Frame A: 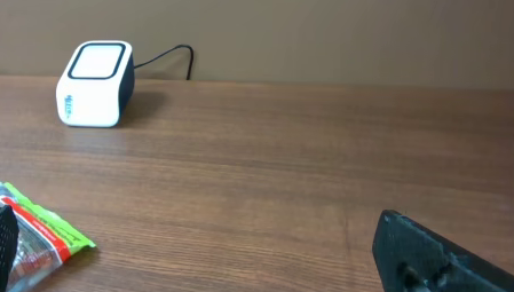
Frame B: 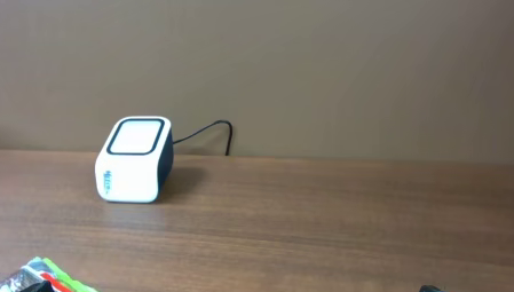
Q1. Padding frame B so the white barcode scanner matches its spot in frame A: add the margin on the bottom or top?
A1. bottom

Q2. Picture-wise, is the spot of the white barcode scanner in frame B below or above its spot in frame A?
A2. below

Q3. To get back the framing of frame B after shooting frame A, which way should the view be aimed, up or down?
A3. up

